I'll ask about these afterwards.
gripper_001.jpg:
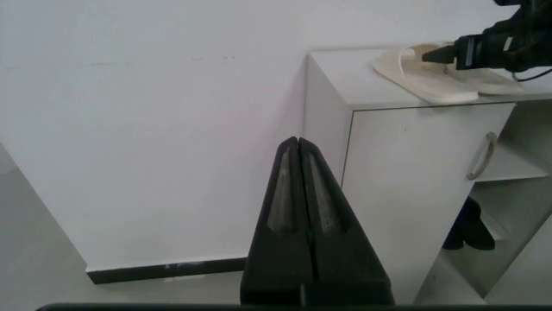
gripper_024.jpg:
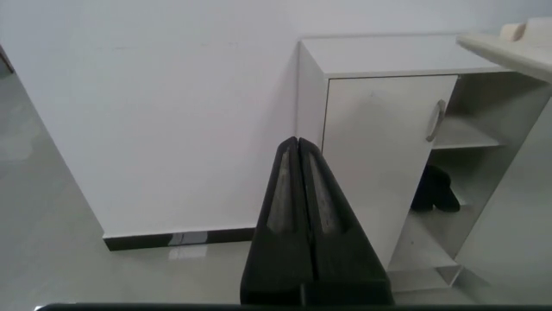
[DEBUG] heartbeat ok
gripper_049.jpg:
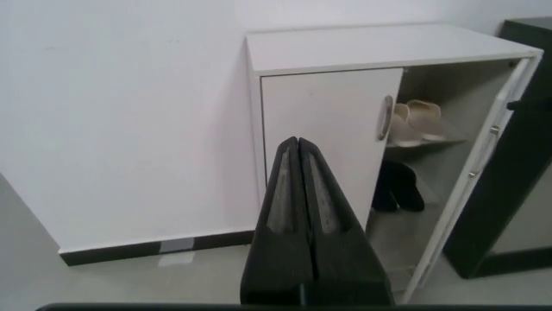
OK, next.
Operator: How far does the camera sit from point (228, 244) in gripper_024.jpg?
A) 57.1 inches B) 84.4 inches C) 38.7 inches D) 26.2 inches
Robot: C
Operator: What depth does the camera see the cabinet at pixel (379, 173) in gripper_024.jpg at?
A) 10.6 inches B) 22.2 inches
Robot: B
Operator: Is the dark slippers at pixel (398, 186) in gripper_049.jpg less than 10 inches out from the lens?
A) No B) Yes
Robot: A
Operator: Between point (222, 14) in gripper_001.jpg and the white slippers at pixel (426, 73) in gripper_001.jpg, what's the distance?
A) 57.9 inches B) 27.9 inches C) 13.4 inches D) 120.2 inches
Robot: C
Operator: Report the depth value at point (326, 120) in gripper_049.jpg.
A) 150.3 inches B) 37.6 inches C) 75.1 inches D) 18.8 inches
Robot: D
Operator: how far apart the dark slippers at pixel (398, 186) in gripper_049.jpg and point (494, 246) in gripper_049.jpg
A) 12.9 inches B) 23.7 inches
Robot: A
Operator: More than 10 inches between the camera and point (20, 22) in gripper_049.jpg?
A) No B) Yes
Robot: B
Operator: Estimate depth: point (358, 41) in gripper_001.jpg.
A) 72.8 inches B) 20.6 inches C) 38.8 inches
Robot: B
